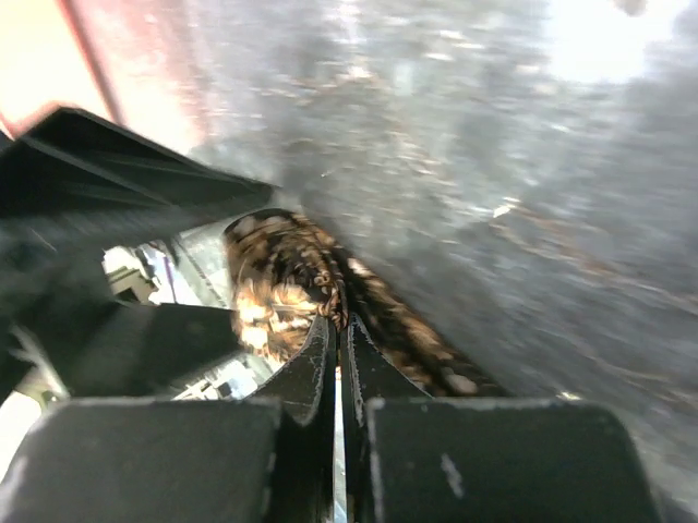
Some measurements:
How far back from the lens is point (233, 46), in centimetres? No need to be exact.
13 cm.
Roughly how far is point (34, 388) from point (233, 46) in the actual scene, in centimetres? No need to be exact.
15 cm.
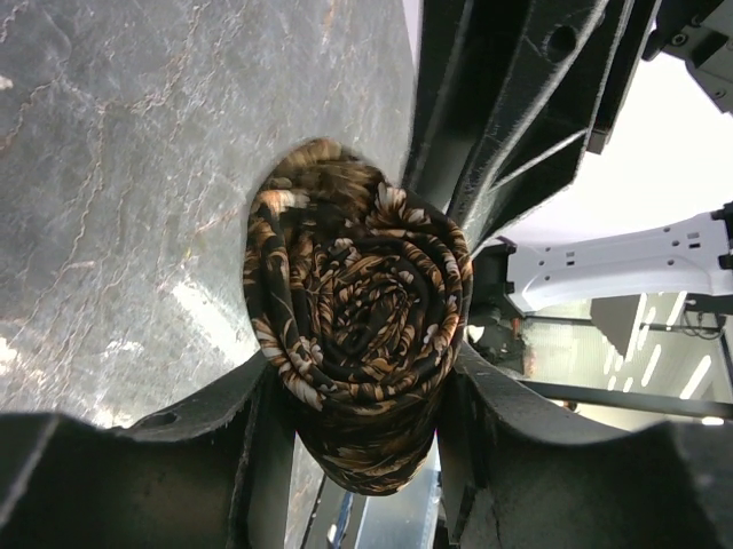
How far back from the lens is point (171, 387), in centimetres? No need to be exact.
22 cm.
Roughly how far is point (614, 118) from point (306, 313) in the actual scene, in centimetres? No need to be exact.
13 cm.
